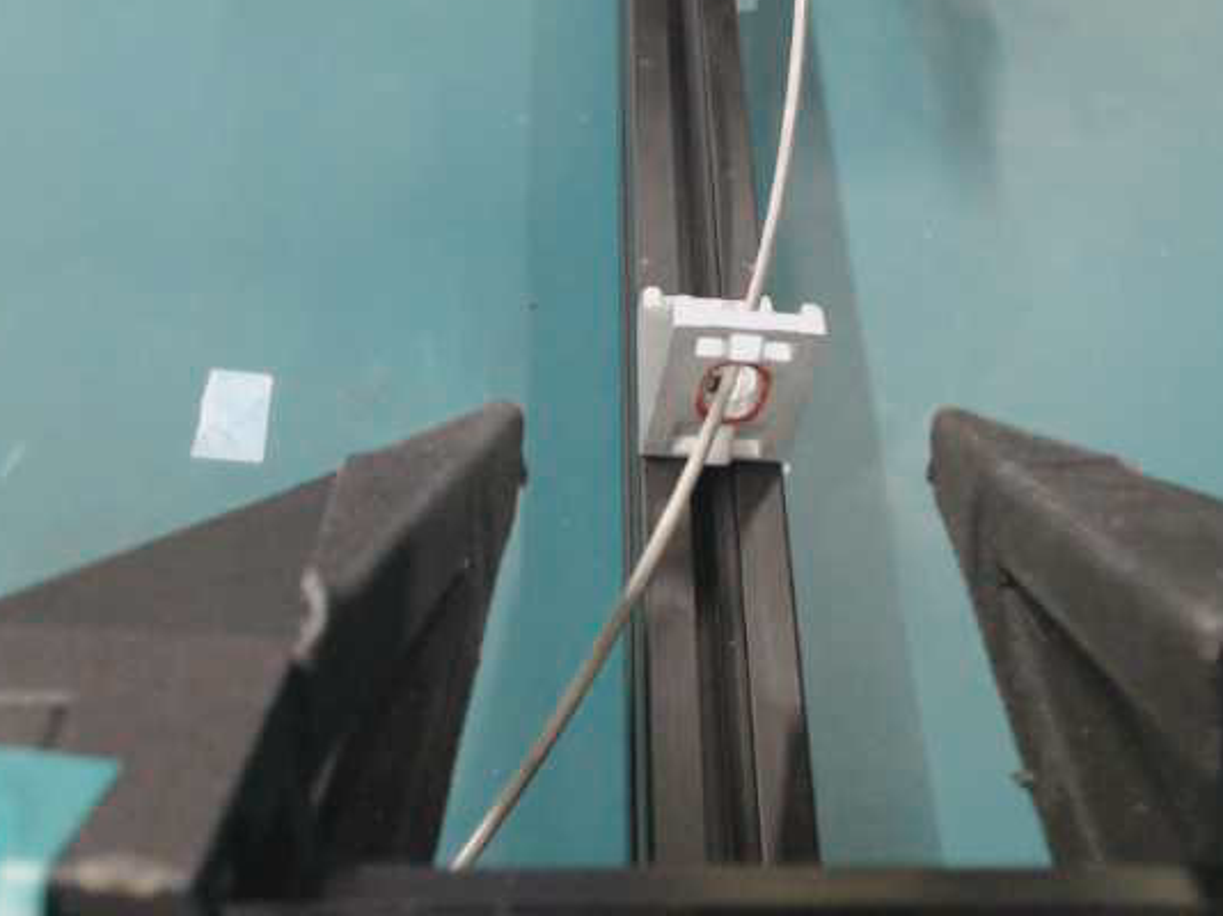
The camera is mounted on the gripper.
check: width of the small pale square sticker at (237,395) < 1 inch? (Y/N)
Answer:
Y
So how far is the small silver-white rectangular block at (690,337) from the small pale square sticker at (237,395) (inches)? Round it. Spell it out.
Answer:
four inches
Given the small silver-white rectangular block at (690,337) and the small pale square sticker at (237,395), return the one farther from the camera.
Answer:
the small pale square sticker
